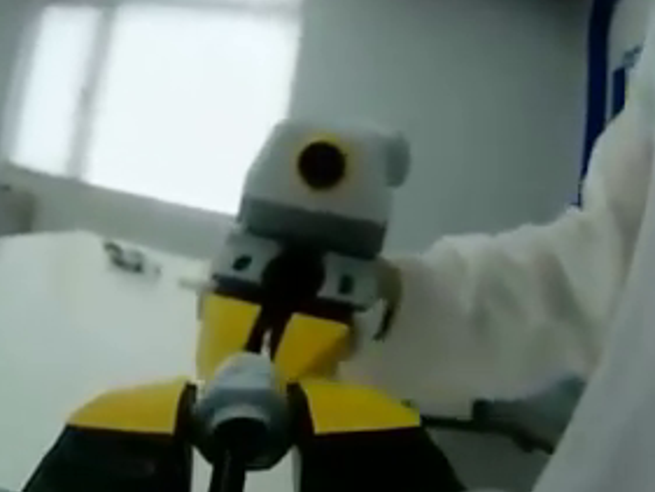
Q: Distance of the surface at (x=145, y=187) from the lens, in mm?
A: 2513 mm
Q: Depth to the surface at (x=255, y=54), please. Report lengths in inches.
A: 95.6 in
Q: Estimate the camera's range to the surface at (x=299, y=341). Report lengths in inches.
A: 7.0 in
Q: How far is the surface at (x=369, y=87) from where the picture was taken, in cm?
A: 242.8 cm
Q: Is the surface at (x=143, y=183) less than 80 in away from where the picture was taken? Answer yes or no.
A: no
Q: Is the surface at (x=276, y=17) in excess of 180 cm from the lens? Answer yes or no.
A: yes
